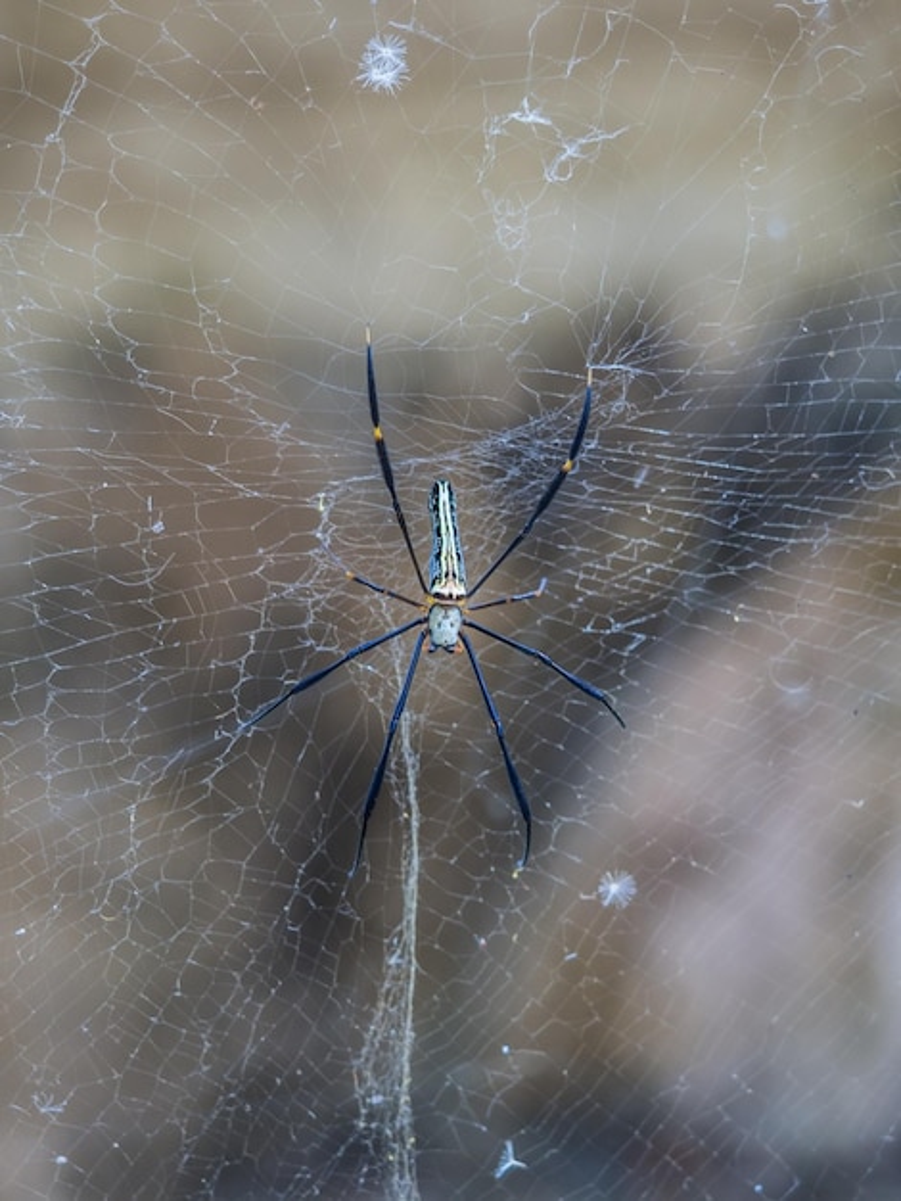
What would the spider measure tip to tip? Answer: 125mm.
Guess how far the spider is from the lens. Answer: 344mm.
